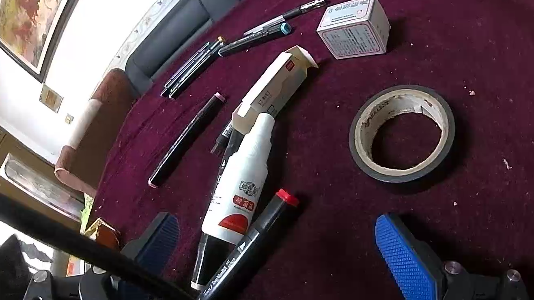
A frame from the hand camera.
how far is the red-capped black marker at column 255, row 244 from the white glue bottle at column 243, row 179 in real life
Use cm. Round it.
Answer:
4 cm.
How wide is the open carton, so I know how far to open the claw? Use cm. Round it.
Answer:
3 cm.
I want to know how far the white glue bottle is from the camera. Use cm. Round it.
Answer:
16 cm.
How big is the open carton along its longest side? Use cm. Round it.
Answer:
9 cm.
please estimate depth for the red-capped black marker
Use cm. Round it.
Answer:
14 cm.
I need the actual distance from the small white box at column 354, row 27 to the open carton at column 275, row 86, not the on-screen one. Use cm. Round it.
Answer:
8 cm.
